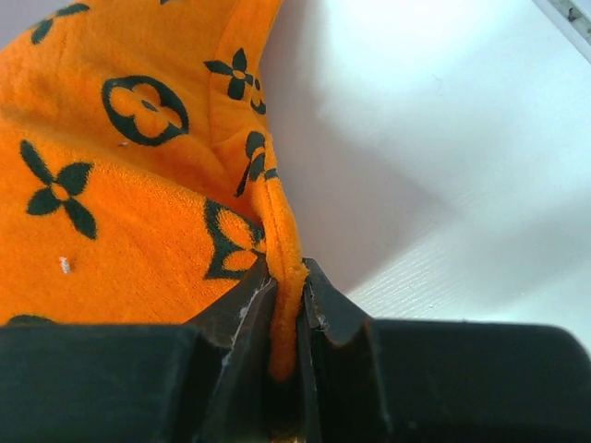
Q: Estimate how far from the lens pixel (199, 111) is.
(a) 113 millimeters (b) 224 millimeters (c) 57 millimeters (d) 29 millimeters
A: (b) 224 millimeters
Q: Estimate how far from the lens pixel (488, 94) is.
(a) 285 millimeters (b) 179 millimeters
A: (a) 285 millimeters
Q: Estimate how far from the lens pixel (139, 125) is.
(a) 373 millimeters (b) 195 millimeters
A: (b) 195 millimeters
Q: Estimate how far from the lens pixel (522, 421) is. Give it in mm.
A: 27 millimeters
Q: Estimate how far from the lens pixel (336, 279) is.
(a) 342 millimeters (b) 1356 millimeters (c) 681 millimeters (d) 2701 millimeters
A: (a) 342 millimeters
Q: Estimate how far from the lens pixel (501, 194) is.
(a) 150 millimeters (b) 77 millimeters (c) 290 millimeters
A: (c) 290 millimeters
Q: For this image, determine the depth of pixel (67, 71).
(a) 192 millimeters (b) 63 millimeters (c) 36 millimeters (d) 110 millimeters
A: (a) 192 millimeters
